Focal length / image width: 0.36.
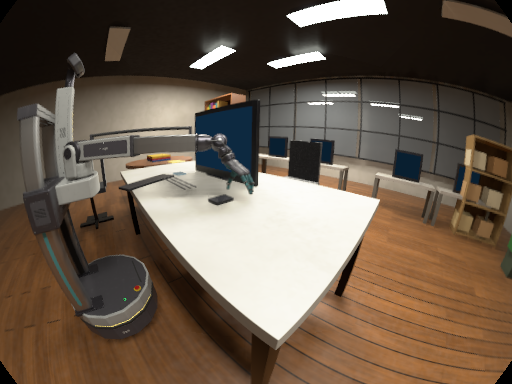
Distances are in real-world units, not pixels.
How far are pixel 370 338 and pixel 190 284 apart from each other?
1302 millimetres

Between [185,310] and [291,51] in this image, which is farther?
[291,51]

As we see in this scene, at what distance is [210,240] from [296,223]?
309 mm

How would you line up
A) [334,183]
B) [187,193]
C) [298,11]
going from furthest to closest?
[334,183], [298,11], [187,193]

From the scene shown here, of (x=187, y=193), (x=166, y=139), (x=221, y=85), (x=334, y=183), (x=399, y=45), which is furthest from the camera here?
(x=221, y=85)

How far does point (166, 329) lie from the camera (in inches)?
31.48

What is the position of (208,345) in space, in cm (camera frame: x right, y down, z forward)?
(-26.2, 84.7, 74.8)

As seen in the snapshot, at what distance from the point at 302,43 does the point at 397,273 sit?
4051 mm

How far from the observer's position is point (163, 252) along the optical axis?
1.56 meters

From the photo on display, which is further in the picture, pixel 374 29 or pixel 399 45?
pixel 399 45

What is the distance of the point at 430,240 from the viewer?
5.323 ft

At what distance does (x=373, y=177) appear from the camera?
435.8 cm

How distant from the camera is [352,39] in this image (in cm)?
222.7

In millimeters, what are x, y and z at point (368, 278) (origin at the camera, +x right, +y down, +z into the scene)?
(949, 729, 1238)

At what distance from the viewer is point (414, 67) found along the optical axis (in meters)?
2.34

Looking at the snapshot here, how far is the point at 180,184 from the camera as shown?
3.720ft

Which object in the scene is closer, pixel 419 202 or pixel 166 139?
pixel 166 139

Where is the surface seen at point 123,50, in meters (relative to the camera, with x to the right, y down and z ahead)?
(-2.739, -2.925, 2.301)

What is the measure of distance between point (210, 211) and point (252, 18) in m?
3.14

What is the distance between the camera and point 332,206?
0.82m

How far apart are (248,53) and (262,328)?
4686mm

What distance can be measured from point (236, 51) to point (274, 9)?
1.78 metres

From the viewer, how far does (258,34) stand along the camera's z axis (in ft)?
8.41
